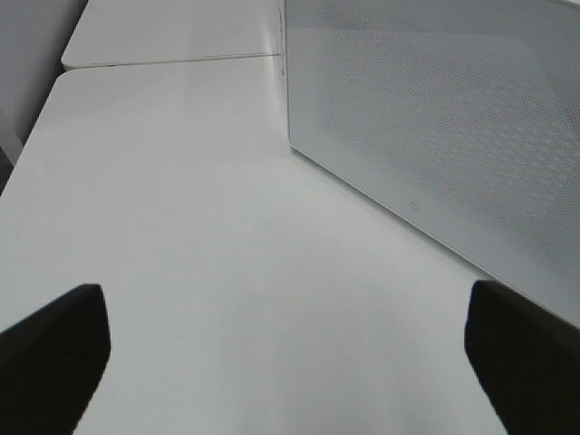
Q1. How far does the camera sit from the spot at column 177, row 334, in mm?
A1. Roughly 390 millimeters.

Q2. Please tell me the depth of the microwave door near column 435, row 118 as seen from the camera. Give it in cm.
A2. It's about 36.1 centimeters away.

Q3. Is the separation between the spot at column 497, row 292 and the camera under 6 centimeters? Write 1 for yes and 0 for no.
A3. 0

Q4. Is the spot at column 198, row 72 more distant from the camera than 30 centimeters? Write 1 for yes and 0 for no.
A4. 1

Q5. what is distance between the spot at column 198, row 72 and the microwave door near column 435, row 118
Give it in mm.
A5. Estimated: 425 millimeters.

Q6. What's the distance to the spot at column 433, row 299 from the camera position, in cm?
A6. The camera is 40.3 centimeters from the spot at column 433, row 299.

